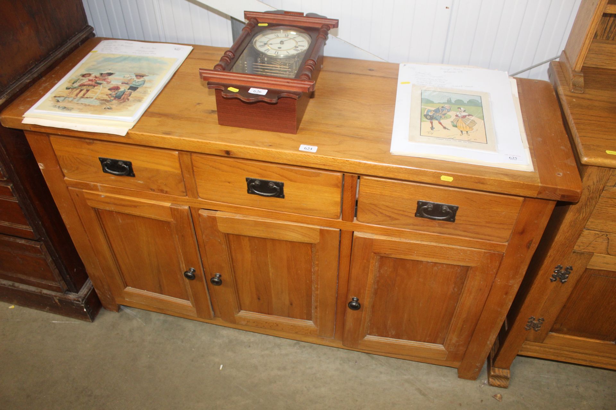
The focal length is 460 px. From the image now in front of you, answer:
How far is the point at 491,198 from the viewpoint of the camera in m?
1.07

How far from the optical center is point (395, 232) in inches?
47.0

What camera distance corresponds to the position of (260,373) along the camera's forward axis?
1.59 m

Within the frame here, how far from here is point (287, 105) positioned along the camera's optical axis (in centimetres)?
109

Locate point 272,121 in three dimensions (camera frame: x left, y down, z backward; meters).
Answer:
(0.09, -0.20, -1.13)

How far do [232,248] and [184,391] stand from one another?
1.78 feet

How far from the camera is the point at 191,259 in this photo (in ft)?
4.75

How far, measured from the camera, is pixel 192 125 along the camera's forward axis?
3.83 ft

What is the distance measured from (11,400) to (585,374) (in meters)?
1.92

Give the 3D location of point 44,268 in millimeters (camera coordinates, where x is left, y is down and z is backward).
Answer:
(912, 220, -1605)

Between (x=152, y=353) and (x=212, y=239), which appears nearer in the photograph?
(x=212, y=239)

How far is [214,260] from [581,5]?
1.26 metres

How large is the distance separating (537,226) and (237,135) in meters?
0.76

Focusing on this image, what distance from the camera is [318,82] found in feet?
4.33

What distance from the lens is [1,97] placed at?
1.23 m

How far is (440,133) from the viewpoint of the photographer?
1107mm

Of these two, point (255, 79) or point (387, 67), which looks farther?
point (387, 67)

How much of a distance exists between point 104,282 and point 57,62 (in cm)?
75

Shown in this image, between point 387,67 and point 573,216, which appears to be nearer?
point 573,216

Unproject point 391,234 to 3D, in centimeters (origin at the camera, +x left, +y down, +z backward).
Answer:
(-22, 8, -120)

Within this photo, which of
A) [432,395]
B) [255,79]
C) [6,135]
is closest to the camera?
[255,79]

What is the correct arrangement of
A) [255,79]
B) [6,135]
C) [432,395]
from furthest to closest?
[432,395] > [6,135] > [255,79]

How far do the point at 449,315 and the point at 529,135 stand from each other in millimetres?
576
